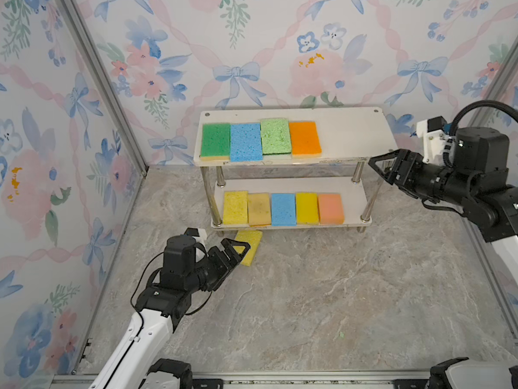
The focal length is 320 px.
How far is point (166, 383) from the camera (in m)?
0.620
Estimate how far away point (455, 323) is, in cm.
87.0
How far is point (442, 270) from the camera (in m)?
0.966
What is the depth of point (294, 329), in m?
0.856
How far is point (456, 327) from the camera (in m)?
0.857
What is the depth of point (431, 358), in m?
0.814
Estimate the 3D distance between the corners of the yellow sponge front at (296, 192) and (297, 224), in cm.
11.4
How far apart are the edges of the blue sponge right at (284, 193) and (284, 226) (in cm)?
11.7
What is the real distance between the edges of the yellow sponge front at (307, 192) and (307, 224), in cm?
11.1
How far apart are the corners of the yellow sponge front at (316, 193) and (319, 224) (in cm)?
10.9
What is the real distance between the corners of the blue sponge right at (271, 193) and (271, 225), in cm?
11.3
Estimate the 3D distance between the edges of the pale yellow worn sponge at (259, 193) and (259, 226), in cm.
11.3
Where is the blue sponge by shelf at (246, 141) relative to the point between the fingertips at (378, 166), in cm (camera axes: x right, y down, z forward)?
-28.4, -7.1, 11.8
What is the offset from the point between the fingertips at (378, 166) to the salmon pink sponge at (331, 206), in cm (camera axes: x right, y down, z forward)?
-4.1, 8.9, 34.8
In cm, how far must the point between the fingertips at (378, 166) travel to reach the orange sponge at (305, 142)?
19.4
